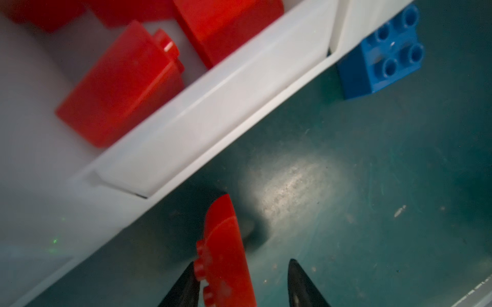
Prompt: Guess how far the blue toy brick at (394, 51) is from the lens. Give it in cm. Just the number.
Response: 8.9

